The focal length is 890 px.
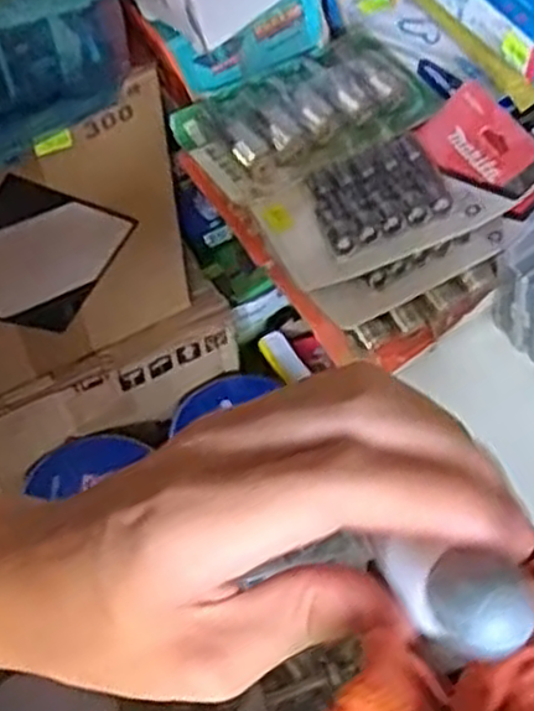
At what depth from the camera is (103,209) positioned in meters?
0.597

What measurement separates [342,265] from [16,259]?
23.0 centimetres

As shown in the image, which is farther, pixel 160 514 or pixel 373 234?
pixel 373 234

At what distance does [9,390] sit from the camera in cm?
65.9

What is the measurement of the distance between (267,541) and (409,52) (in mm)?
449

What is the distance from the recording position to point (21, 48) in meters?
0.501

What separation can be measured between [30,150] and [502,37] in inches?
10.75

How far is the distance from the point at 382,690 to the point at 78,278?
1.565ft

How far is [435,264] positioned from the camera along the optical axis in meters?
0.465

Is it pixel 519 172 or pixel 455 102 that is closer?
pixel 519 172

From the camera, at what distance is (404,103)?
1.708 ft

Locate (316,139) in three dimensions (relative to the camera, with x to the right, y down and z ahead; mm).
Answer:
(29, -115, 507)

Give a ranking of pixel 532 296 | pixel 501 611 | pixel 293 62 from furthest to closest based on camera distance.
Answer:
pixel 293 62, pixel 532 296, pixel 501 611

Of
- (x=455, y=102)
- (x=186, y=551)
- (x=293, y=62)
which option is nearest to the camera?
(x=186, y=551)

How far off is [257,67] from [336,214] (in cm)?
13.3

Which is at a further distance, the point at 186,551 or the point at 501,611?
the point at 186,551

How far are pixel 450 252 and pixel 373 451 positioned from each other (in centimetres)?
28.9

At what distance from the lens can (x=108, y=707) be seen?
706mm

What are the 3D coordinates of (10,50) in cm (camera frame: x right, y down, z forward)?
(-12.7, -15.1, 49.9)

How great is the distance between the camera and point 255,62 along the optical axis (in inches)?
21.77

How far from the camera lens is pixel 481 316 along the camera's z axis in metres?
0.506

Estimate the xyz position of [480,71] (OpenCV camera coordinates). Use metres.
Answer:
(0.130, -0.169, 0.557)

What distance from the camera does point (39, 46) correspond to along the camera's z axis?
0.504m
